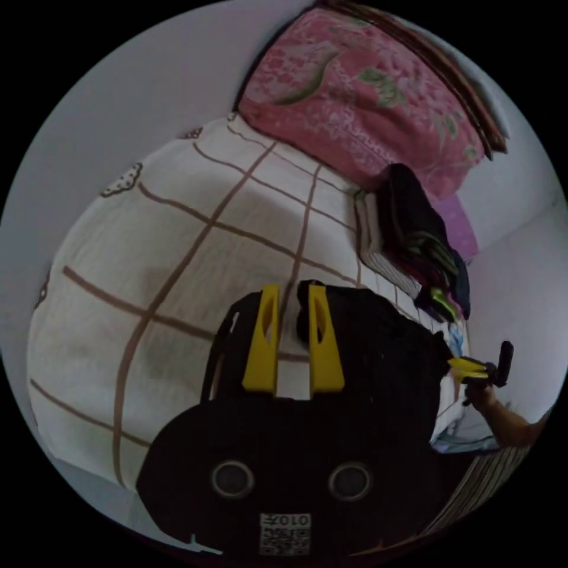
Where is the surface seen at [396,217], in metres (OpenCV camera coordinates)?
(0.281, -0.184, 0.346)

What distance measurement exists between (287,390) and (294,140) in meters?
0.690

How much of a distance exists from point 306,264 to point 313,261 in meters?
0.021

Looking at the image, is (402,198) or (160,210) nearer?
(160,210)

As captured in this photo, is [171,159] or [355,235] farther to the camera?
[355,235]

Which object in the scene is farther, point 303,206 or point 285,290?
point 303,206

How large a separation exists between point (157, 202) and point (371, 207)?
1.829 feet

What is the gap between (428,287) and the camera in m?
0.455

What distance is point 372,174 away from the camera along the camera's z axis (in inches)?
17.51

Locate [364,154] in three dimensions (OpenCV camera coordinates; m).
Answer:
(0.255, -0.441, 0.396)

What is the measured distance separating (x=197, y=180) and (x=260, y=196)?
0.485 ft

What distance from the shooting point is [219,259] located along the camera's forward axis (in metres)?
0.259

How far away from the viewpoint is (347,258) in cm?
40.7

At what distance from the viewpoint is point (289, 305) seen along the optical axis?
0.285 m

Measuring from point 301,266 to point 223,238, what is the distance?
156 mm

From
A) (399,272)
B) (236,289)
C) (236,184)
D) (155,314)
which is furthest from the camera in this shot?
(399,272)

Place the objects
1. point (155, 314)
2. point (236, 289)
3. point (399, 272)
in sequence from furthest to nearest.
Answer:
point (399, 272) > point (236, 289) > point (155, 314)

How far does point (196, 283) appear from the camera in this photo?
22.9 cm

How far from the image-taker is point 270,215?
0.341 meters

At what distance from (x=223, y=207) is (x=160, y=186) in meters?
0.146

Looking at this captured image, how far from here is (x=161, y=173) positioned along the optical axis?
23.9cm

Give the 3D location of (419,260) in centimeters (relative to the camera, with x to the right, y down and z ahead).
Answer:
(34.7, -7.7, 34.6)

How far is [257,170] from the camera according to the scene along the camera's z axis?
38.0cm
